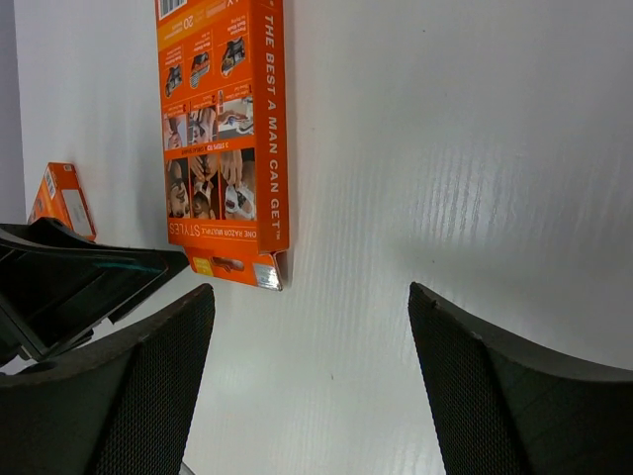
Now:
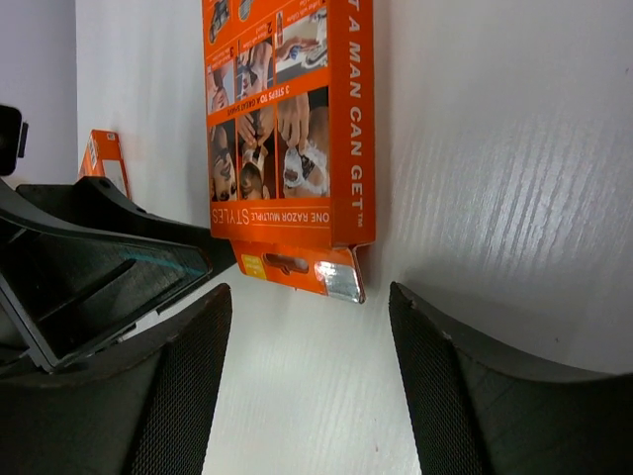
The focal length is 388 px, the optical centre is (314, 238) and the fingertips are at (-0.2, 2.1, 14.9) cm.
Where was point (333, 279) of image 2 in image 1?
[261, 275]
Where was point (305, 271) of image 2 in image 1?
[241, 269]
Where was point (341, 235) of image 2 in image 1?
[265, 245]
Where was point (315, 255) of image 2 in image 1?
[248, 259]
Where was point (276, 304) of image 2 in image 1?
[221, 294]
